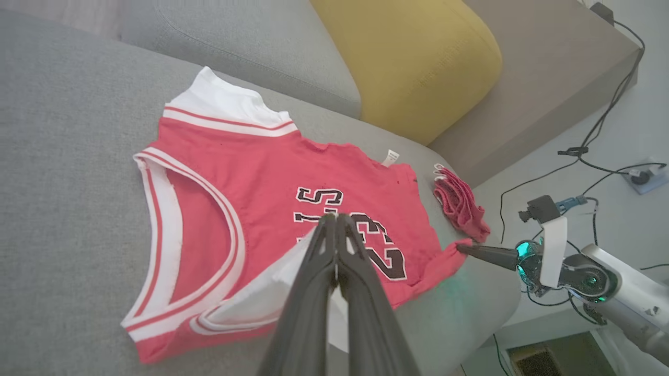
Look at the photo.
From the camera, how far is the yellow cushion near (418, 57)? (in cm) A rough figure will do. About 73 centimeters
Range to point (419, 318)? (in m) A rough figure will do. About 0.35 meters
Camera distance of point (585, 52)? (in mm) About 640 millimeters
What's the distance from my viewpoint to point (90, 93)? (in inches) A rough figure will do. About 9 inches
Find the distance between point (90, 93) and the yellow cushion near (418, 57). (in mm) About 744 millimeters
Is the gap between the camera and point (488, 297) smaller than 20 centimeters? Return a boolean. False
